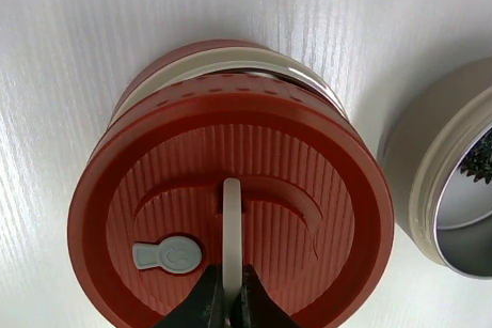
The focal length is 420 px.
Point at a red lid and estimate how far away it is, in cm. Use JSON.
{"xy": [318, 209], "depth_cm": 14.1}
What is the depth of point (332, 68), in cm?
20.8
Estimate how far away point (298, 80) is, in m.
0.153
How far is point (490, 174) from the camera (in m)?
0.234
